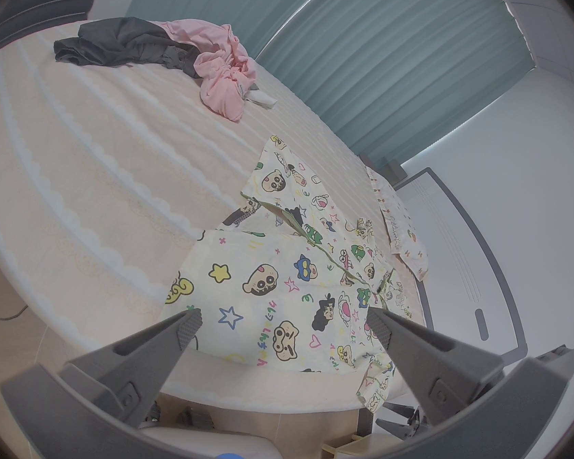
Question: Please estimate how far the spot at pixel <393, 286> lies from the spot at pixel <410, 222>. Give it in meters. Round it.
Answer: Best guess: 0.71 meters.

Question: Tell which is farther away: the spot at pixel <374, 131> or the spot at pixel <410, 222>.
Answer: The spot at pixel <374, 131> is the more distant one.

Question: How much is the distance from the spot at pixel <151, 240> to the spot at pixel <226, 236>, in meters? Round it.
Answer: The distance is about 0.08 meters.

